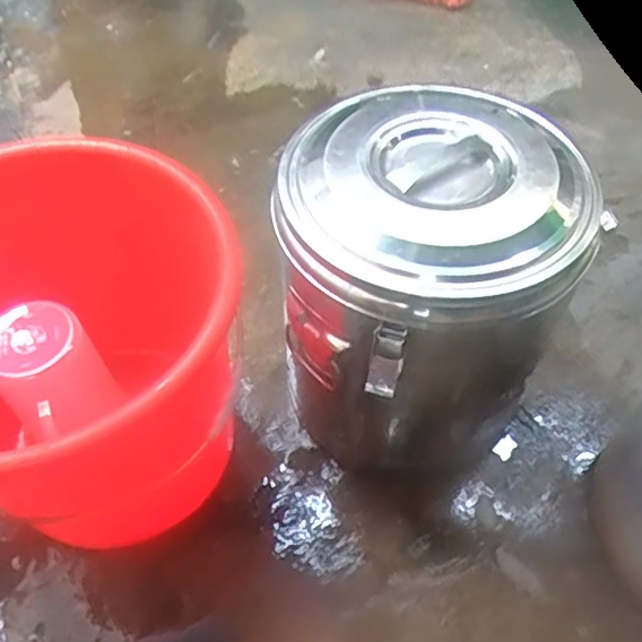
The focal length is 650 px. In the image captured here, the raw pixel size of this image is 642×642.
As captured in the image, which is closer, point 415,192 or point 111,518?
point 415,192

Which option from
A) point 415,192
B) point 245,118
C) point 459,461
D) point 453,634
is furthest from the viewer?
point 245,118

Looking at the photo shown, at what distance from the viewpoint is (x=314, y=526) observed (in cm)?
82.9

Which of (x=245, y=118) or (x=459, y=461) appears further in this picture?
(x=245, y=118)

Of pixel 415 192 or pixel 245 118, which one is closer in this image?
pixel 415 192

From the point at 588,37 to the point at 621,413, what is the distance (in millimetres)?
937

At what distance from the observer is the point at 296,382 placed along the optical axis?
0.900m

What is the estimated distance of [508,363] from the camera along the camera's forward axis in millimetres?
736

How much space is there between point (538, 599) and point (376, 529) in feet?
0.668

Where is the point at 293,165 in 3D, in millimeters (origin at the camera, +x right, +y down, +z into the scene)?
(-28, -158, 663)

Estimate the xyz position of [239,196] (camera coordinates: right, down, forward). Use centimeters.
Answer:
(-14.8, -22.5, 117.4)

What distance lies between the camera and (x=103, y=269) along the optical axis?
2.998 ft

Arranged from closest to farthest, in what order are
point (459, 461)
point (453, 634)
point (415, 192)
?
point (415, 192), point (453, 634), point (459, 461)

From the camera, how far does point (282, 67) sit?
52.61 inches

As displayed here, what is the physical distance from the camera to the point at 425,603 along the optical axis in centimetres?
76.7

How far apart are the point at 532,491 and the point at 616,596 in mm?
151

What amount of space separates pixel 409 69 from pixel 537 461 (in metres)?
0.876

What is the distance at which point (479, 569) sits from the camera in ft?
2.589

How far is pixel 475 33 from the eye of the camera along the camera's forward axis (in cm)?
142.3

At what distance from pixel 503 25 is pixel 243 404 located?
1.064 meters

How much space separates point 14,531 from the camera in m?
0.804

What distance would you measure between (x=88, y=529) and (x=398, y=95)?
61.3 centimetres

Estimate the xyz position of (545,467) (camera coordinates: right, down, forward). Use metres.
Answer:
(0.298, 0.194, 0.866)
